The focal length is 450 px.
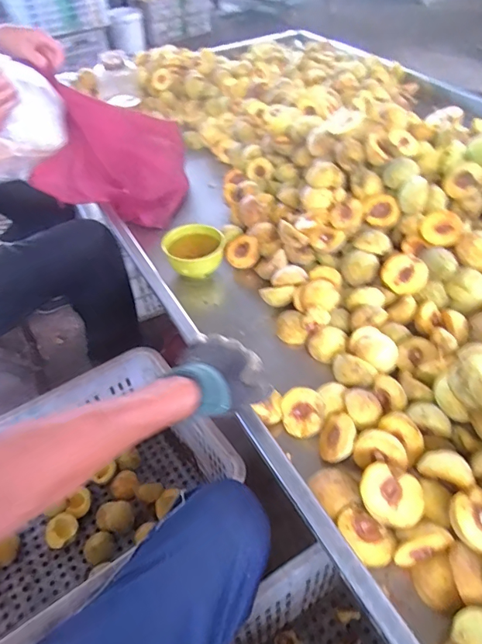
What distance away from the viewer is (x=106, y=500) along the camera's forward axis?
912mm

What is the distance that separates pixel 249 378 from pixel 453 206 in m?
0.495

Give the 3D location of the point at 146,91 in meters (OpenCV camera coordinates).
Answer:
(-0.285, -0.691, 1.345)

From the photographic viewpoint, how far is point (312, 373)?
67.3 centimetres

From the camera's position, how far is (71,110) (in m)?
0.885

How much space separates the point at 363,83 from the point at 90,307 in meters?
0.999

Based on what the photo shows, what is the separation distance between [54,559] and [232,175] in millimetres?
868

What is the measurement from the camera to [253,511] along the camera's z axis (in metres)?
0.487

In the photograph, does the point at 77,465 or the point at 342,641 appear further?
the point at 342,641

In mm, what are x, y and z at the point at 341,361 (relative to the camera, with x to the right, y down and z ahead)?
(140, 56, 622)

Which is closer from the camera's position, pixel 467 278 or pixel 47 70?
pixel 467 278

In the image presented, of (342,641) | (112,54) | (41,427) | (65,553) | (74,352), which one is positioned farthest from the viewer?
(74,352)

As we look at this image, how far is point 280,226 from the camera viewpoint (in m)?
0.768

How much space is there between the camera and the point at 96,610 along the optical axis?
436 millimetres

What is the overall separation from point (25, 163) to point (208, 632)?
0.699 metres

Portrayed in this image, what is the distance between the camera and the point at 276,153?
98.5 centimetres

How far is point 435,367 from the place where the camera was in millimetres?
605

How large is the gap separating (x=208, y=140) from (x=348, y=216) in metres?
0.549

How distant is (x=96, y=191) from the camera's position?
0.964 metres

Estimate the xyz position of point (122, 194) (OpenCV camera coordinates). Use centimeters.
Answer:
(-26.2, -28.3, 99.3)

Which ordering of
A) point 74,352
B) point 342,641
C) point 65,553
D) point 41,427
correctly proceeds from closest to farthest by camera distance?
1. point 41,427
2. point 342,641
3. point 65,553
4. point 74,352

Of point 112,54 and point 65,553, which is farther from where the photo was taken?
point 112,54

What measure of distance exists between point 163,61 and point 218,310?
3.248 ft
